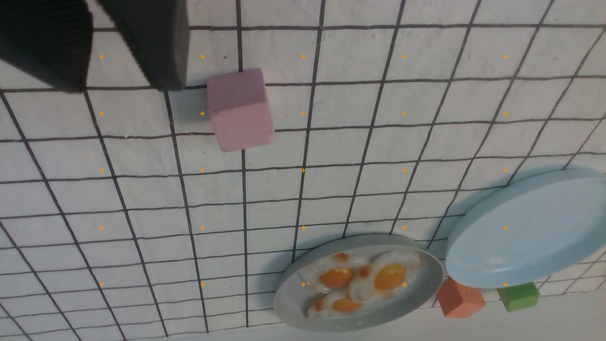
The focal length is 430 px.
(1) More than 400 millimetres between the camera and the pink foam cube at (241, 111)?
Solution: no
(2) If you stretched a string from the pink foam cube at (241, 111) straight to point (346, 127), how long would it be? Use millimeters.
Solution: about 101 millimetres
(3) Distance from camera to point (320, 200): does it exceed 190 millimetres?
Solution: yes
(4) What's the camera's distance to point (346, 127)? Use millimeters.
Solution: about 319 millimetres
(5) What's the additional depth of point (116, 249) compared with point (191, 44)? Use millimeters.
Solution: about 128 millimetres
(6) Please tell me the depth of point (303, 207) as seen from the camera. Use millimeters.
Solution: about 381 millimetres
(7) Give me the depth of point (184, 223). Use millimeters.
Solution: about 369 millimetres
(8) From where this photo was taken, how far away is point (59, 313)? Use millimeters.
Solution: about 440 millimetres
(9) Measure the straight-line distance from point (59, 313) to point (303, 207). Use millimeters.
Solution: about 279 millimetres
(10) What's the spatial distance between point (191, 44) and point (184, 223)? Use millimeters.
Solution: about 173 millimetres
